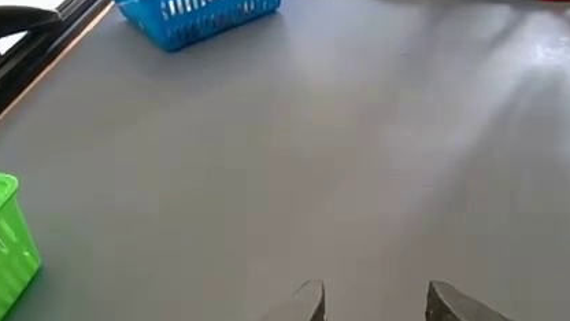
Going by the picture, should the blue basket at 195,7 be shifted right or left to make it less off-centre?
right
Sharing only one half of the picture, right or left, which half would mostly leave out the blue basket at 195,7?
right
